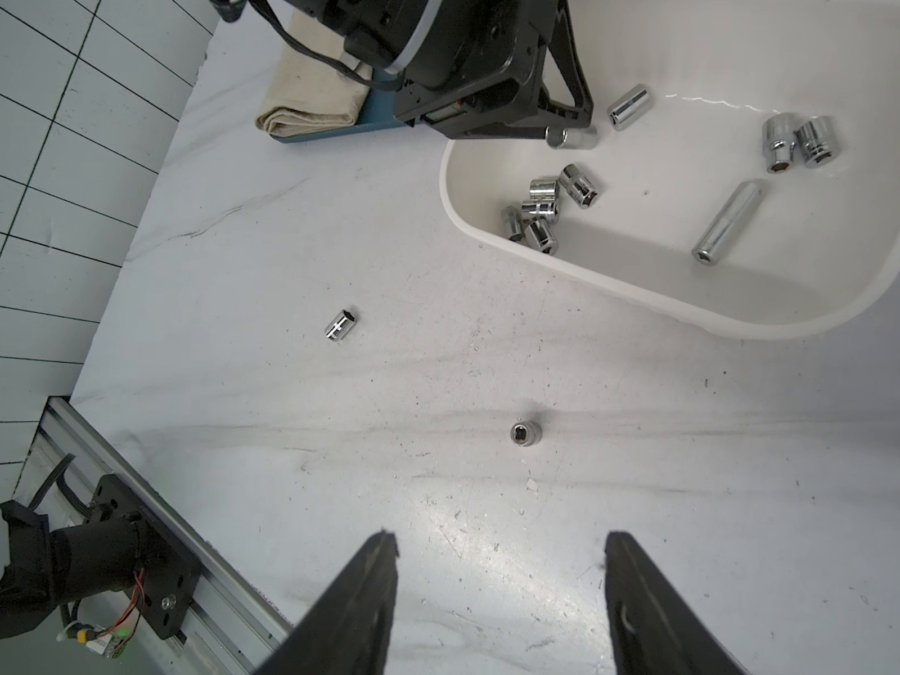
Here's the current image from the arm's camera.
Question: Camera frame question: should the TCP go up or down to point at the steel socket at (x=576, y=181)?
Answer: I'd say up.

